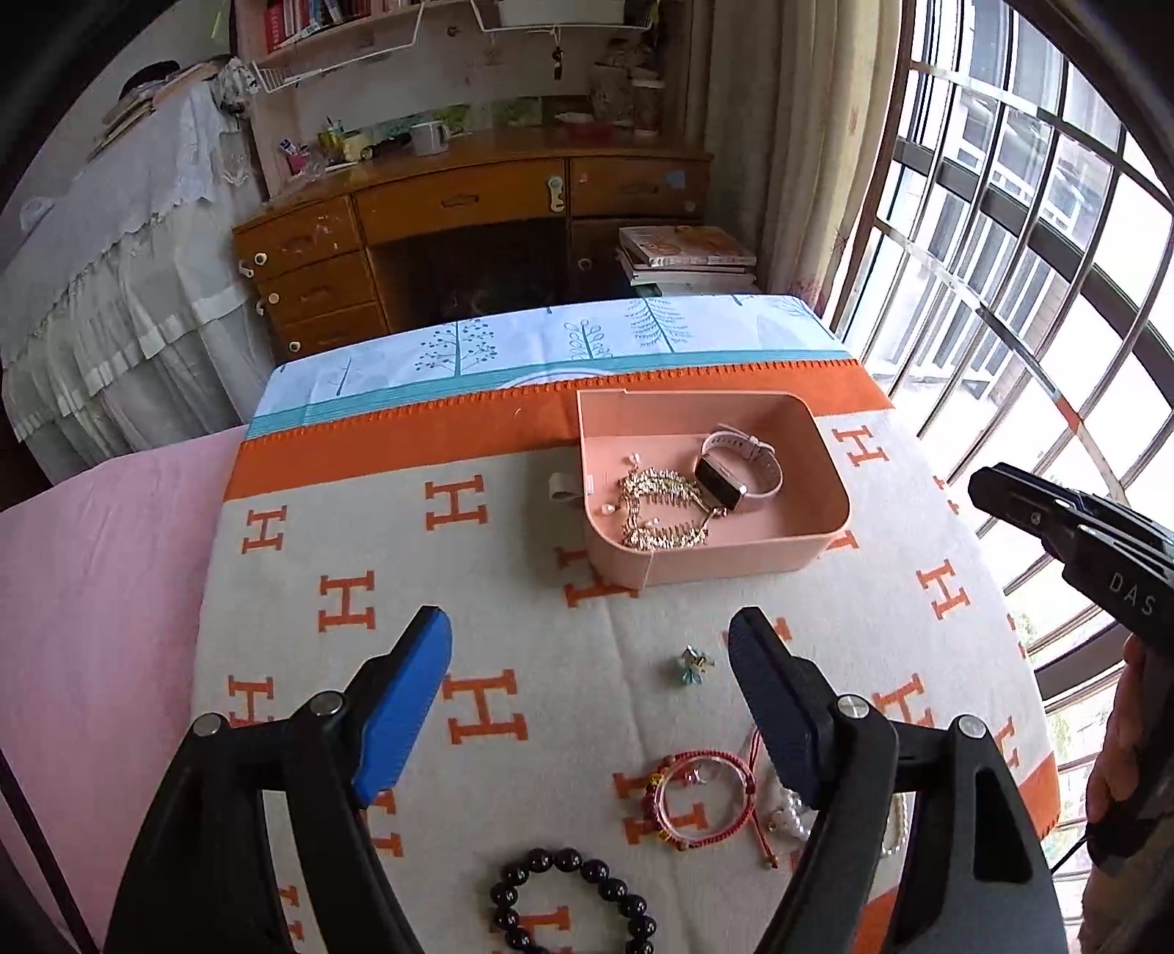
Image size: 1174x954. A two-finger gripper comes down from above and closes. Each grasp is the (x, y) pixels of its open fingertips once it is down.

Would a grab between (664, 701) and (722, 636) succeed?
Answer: Yes

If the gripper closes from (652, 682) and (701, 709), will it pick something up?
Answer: No

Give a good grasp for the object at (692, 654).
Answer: [[676, 692], [707, 642]]

